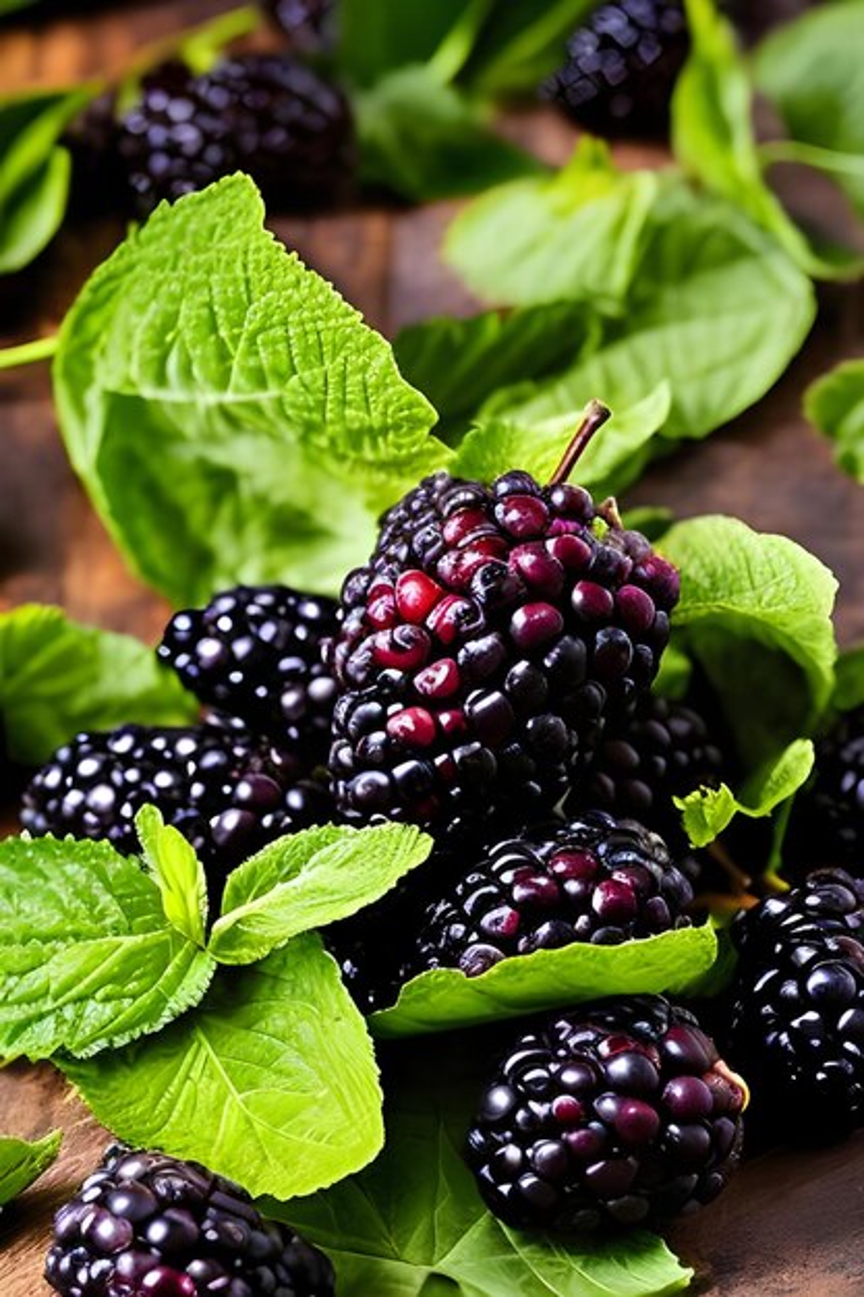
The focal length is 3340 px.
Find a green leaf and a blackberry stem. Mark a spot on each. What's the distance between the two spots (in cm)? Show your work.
Green leaf: pixel (233, 405), depth ≈ 26.3 cm
Blackberry stem: pixel (581, 440), depth ≈ 24.5 cm
Difference in the image plane ≈ 2.7 cm
Depth difference = 26.3 - 24.5 = 1.8 cm
Straight-line distance = √(difference in the image plane² + depth difference²) = √(2.7² + 1.8²) = 3.2 cm
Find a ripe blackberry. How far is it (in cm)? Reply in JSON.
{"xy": [492, 647], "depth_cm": 23.0}
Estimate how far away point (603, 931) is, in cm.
22.6
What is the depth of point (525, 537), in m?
0.234
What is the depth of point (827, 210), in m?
0.333
